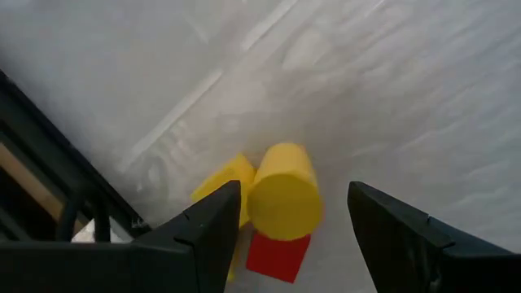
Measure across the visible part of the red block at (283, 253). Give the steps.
Real span ≈ 2.9 cm
Opposite edges: (251, 243), (303, 260)
Apparent span = √((303 - 251)² + (260 - 243)²) = 55 px
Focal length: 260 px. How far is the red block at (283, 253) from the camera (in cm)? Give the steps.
Distance = focal length · real span / apparent span = 260 · 2.9 / 55 = 13.7 cm
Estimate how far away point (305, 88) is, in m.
0.153
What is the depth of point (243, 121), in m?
0.160
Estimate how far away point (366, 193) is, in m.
0.090
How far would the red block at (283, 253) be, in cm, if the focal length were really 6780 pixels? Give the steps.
Distance = focal length · real span / apparent span = 6780 · 2.9 / 55 = 357.5 cm
